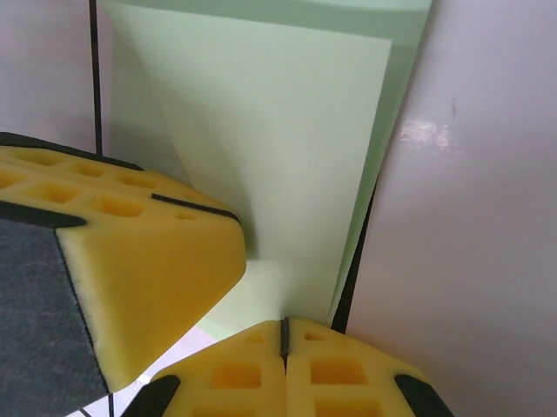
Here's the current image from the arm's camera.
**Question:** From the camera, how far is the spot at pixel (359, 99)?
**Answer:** Approximately 7.2cm.

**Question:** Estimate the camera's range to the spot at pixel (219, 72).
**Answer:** It's about 9.0cm away.

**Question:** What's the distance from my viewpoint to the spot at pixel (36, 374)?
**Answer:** Roughly 6.2cm.

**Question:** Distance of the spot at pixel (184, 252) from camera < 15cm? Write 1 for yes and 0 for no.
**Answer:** 1

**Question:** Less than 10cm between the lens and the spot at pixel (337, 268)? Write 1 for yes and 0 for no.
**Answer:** 1

